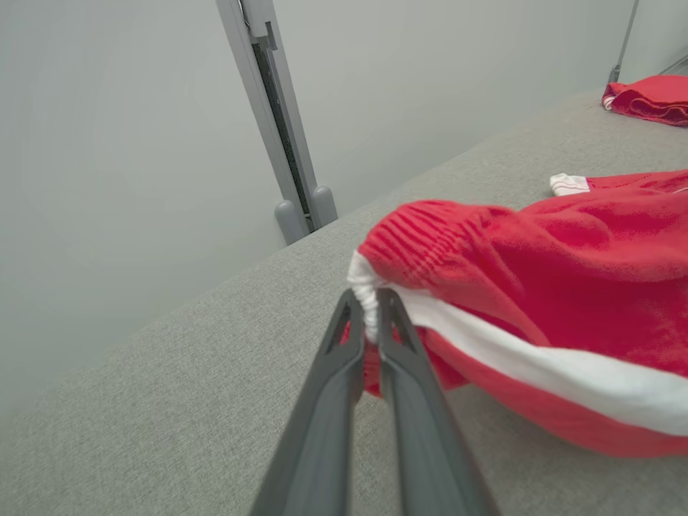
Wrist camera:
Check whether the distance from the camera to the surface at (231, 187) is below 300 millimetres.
no
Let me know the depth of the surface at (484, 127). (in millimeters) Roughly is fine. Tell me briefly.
The camera is 838 millimetres from the surface at (484, 127).
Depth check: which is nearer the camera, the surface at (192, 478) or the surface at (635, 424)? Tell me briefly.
The nearer one is the surface at (635, 424).
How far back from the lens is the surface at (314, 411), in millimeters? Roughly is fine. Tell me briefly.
It's roughly 66 millimetres from the lens.
